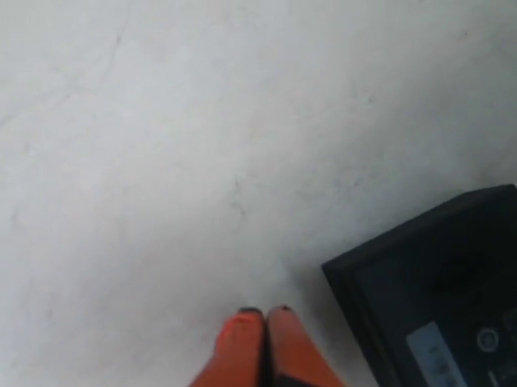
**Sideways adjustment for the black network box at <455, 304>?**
Right by 4.9cm.

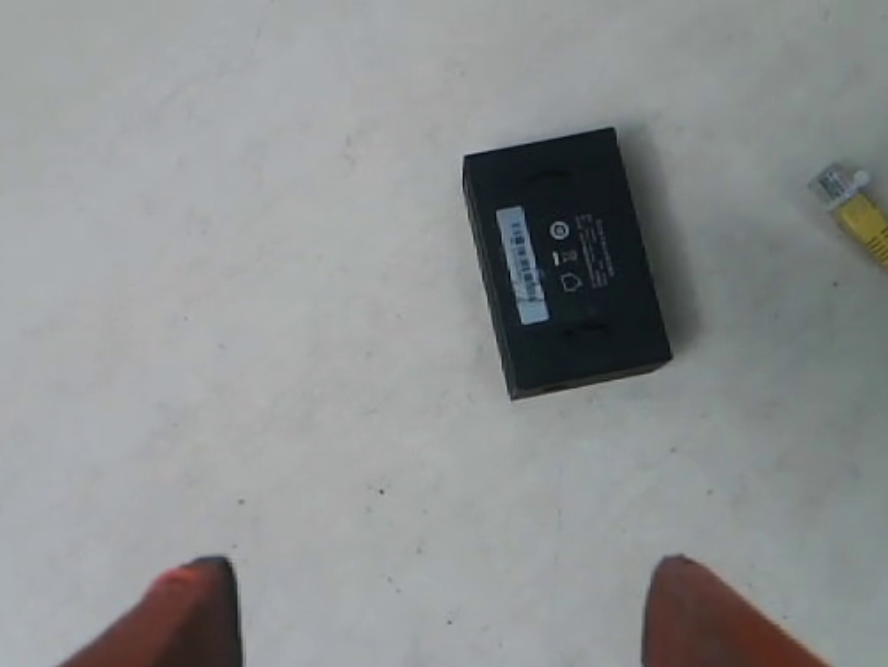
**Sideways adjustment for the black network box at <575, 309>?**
Right by 4.3cm.

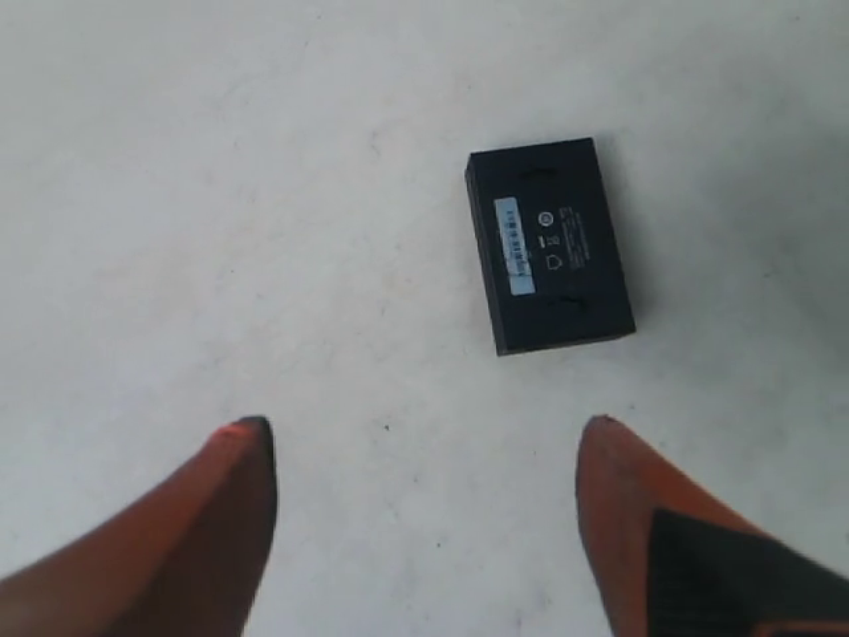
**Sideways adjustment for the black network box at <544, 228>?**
Right by 4.7cm.

